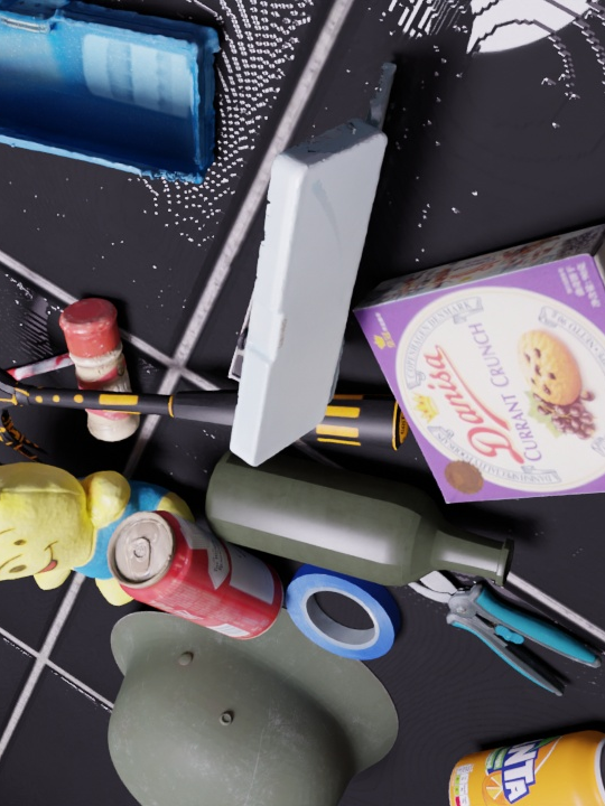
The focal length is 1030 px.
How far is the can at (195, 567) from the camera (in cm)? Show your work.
Edges: (110, 538), (278, 613)
True size across the view ≈ 13.9 cm
Apparent size = √((278 − 110)² + (613 − 538)²) = 184 px
Distance from the camera = focal length × true size ÷ apparent size = 1030 × 13.9 ÷ 184 = 77.8 cm
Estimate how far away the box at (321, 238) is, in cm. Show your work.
Edges: (385, 62), (306, 434)
True size across the view ≈ 20.7 cm
Apparent size = √((385 − 306)² + (434 − 62)²) = 380 px
Distance from the camera = focal length × true size ÷ apparent size = 1030 × 20.7 ÷ 380 = 56.1 cm
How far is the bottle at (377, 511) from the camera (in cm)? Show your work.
Edges: (206, 489), (509, 565)
True size across the view ≈ 21.7 cm
Apparent size = √((509 − 206)² + (565 − 489)²) = 312 px
Distance from the camera = focal length × true size ÷ apparent size = 1030 × 21.7 ÷ 312 = 71.6 cm
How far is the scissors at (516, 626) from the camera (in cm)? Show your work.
Edges: (432, 572), (594, 667)
True size across the view ≈ 13.6 cm
Apparent size = √((594 − 432)² + (667 − 572)²) = 188 px
Distance from the camera = focal length × true size ÷ apparent size = 1030 × 13.6 ÷ 188 = 74.5 cm
